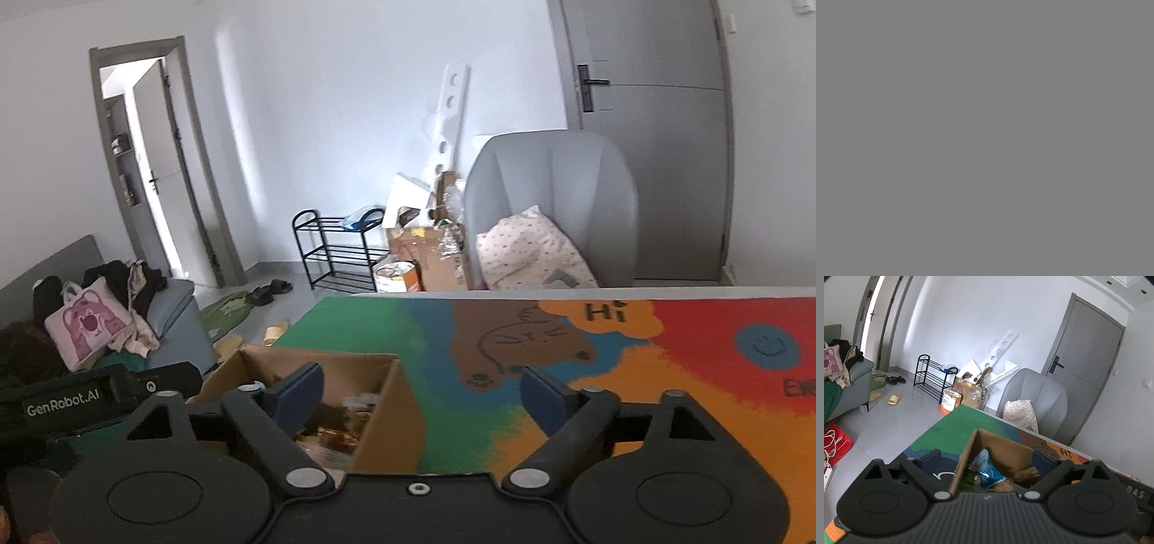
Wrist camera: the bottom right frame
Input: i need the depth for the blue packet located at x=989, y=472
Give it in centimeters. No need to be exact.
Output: Somewhere near 24cm.
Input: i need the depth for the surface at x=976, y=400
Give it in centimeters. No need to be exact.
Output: Somewhere near 183cm.
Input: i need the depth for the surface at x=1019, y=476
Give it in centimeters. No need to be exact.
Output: Somewhere near 27cm.
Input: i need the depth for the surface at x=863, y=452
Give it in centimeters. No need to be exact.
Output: Somewhere near 91cm.
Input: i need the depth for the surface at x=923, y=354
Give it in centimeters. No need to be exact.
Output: Somewhere near 196cm.
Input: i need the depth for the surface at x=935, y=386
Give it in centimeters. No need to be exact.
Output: Somewhere near 222cm.
